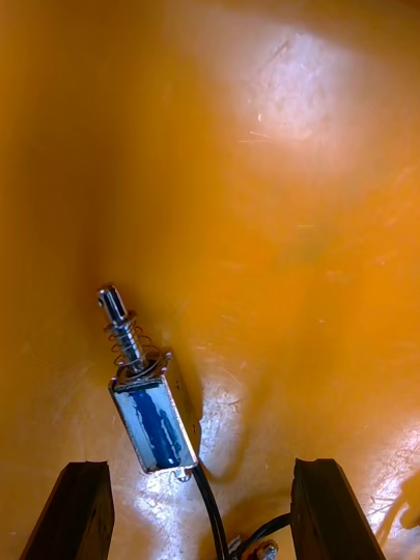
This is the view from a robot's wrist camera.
Tell me the distance from the viewpoint to the spot at pixel (92, 211). Tell me briefly.
It's about 0.094 m away.
Looking at this photo, what's the depth of the spot at pixel (280, 157)? Tell me briefly.
Around 0.092 m.
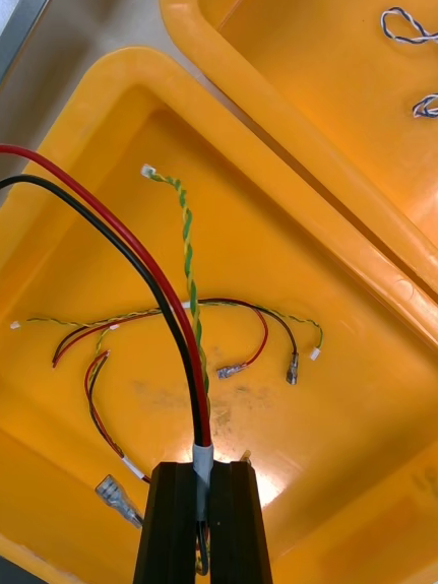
Tell me the distance from the viewpoint to the spot at pixel (264, 412). Tell me briefly.
It's about 0.297 m away.
Looking at this photo, what's the depth of the spot at pixel (233, 245)? Tell me briefly.
Around 0.252 m.
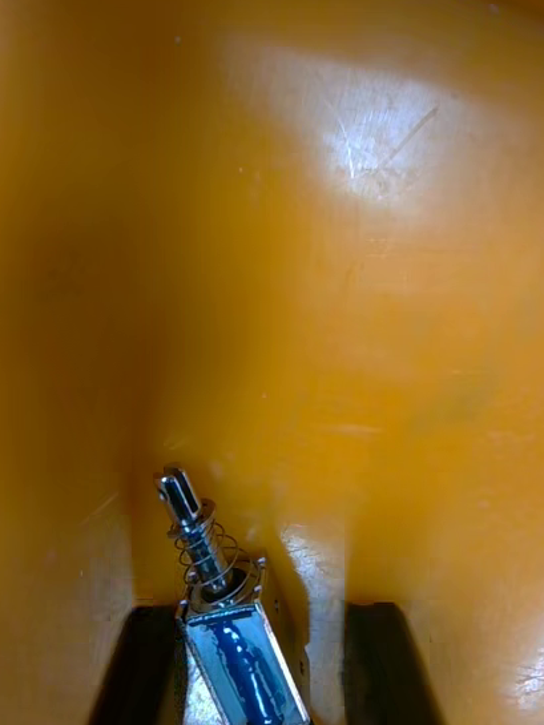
Tell me the distance from the viewpoint to the spot at pixel (59, 349). Tell me briefly.
It's about 0.081 m away.
Looking at this photo, what's the depth of the spot at pixel (363, 217)? Tell me briefly.
Around 0.076 m.
